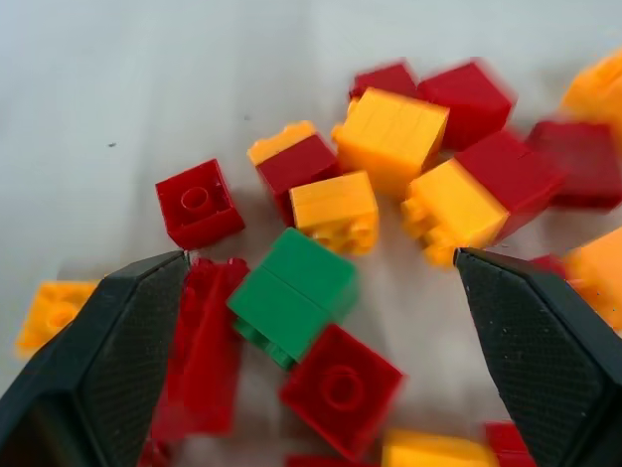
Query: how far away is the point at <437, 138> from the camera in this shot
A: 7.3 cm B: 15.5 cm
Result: B
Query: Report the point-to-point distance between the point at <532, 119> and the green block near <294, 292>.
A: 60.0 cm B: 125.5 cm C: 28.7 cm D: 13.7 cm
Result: D
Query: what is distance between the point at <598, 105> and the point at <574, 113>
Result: 1.2 cm
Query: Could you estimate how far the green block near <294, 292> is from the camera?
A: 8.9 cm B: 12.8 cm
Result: B
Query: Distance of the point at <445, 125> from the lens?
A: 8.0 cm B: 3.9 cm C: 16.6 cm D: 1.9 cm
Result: C
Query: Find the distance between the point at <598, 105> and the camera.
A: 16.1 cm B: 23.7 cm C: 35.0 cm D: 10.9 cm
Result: A
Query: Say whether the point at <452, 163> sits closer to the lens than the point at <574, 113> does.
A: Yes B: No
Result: A
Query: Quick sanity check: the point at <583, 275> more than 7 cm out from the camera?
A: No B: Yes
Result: B
